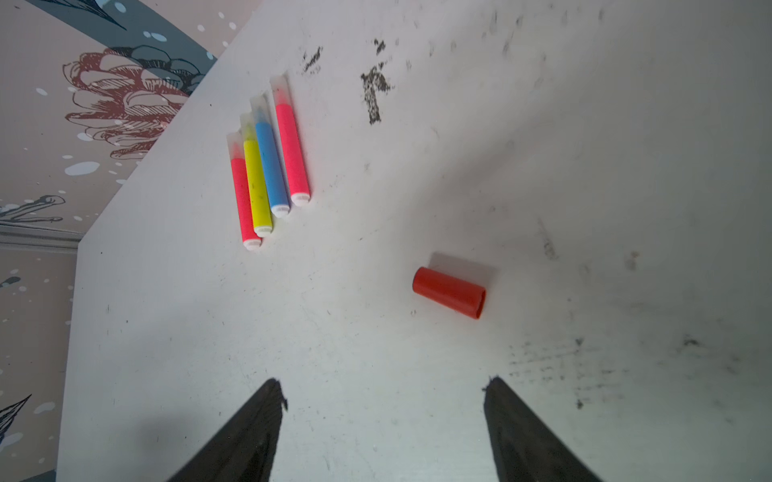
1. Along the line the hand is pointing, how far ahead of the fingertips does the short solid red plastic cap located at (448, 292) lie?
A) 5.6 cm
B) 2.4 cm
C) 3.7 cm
A) 5.6 cm
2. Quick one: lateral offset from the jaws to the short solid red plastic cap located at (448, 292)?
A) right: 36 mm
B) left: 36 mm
A) right: 36 mm
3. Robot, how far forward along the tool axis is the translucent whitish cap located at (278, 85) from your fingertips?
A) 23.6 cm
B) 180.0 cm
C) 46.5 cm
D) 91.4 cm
A) 23.6 cm
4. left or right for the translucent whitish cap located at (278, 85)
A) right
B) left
B) left
